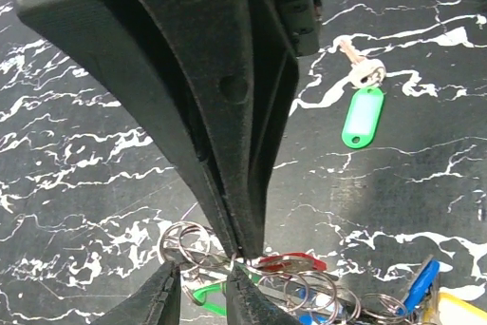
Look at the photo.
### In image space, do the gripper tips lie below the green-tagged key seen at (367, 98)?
Yes.

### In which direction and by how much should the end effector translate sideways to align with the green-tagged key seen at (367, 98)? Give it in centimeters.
11.9 cm to the right, roughly.

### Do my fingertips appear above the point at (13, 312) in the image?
Yes.

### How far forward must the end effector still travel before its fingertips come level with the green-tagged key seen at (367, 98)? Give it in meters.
0.177 m forward.

